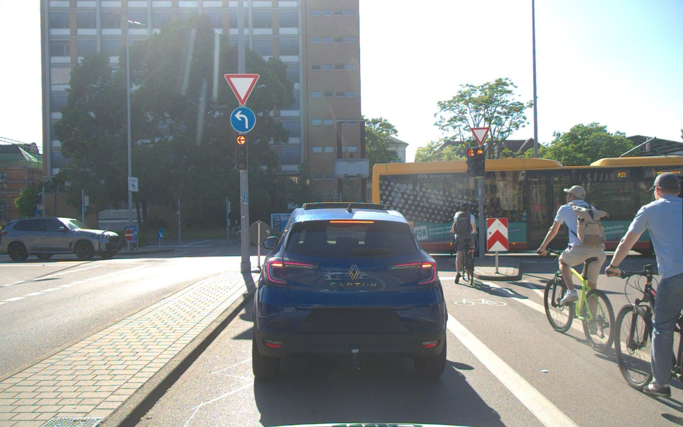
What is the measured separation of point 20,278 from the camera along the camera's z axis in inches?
624

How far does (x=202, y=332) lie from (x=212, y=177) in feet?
150

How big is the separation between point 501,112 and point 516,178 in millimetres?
48495

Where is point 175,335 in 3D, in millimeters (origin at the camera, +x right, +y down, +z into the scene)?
(-1963, 1368, 6559)

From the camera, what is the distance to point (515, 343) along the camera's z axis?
6877mm

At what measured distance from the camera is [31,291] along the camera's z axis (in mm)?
12416

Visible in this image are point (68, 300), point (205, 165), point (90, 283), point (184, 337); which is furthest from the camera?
point (205, 165)

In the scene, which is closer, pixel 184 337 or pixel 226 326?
pixel 184 337

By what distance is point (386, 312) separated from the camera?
483 cm

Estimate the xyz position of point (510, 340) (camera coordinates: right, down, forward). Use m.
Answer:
(1.99, 1.51, 6.98)

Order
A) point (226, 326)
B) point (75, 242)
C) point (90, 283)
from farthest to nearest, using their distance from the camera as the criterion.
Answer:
1. point (75, 242)
2. point (90, 283)
3. point (226, 326)

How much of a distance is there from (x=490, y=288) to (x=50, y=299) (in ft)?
28.1

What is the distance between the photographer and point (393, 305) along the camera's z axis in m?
4.84

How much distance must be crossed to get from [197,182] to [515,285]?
1659 inches

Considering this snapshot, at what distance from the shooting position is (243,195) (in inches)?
2358

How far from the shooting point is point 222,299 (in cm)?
925

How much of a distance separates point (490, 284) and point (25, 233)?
20379 mm

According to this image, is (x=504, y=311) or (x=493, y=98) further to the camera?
(x=493, y=98)

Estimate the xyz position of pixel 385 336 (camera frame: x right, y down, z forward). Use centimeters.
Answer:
(33, 102, 486)

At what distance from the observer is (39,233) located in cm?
2411

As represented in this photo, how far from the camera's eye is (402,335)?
4.77m

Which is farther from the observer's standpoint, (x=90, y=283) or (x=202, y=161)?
(x=202, y=161)

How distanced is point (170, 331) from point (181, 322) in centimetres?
53
